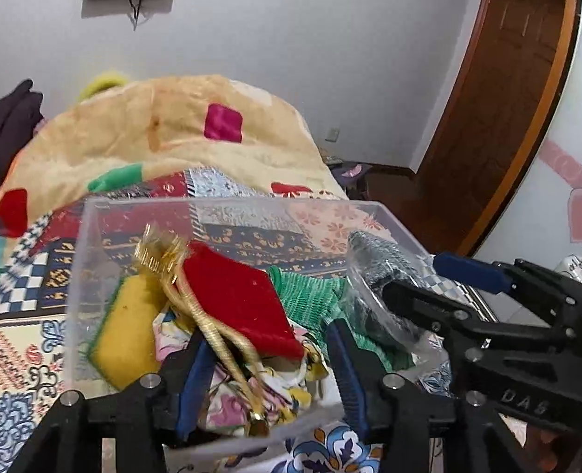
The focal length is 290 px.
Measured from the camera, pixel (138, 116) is 18.7 in away.
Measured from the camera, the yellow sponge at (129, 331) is 4.3 in away.
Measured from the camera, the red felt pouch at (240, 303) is 4.8 in away.
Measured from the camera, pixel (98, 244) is 6.2 in away.
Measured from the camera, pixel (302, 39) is 48.0 in away.
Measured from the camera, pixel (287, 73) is 52.5 in away.
